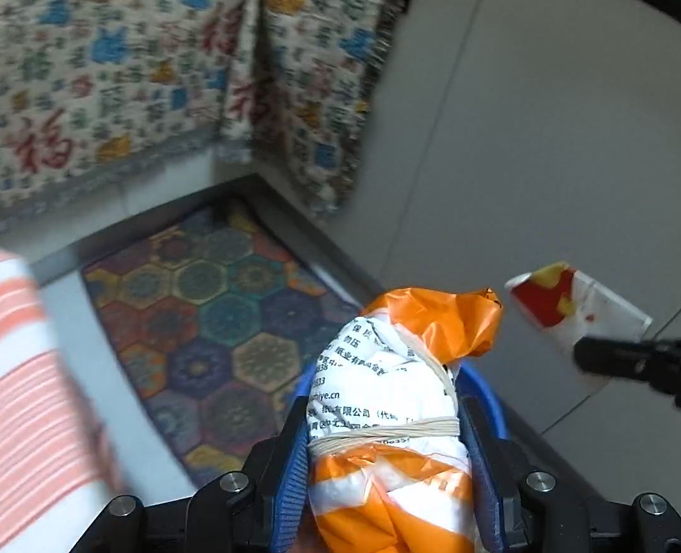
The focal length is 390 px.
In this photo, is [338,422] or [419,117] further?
[419,117]

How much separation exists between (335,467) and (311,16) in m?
0.640

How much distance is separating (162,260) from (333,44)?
596 mm

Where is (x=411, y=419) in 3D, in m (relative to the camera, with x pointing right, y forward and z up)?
(0.018, 0.095, -0.037)

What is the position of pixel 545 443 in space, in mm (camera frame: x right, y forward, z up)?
(350, 557, -286)

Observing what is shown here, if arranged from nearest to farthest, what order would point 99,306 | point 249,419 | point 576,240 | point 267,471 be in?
point 267,471
point 576,240
point 249,419
point 99,306

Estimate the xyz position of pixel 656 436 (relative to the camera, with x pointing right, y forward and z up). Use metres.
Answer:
(0.447, 0.382, -0.224)

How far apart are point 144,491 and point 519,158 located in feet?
2.409

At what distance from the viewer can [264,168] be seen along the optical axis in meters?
0.894

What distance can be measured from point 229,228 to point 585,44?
33.60 inches

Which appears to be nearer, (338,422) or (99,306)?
(338,422)

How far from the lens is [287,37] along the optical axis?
562 millimetres

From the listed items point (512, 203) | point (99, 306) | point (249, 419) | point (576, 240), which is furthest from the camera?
point (99, 306)

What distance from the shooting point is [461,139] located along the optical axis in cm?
49.4

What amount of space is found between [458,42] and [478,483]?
1.704ft

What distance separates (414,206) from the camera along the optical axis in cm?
60.9

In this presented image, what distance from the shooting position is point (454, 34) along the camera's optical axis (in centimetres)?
43.0

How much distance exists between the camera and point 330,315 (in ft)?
2.655

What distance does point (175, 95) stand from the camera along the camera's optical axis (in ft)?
2.134

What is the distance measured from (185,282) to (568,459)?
0.833 metres

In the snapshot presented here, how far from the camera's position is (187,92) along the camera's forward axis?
665 millimetres

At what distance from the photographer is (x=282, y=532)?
6.9 centimetres

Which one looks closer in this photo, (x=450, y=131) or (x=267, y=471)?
(x=267, y=471)
